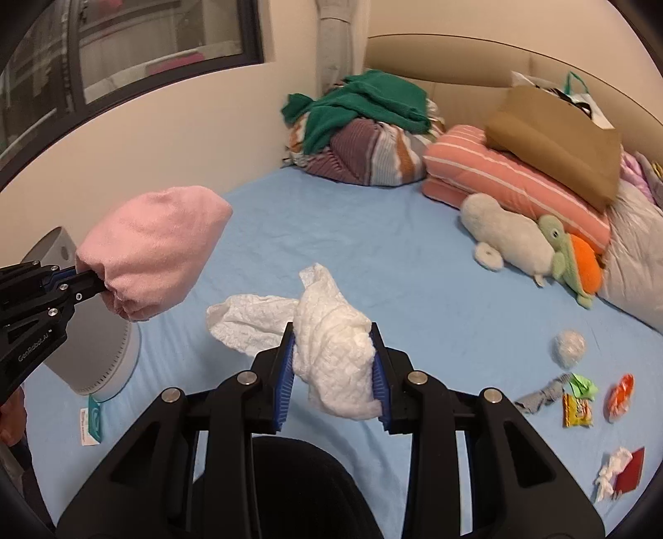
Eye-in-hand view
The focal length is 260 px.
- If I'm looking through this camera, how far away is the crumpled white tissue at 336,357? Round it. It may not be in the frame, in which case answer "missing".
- About 10 centimeters
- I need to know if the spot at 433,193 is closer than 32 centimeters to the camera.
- No
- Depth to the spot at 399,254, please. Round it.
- About 57 centimeters
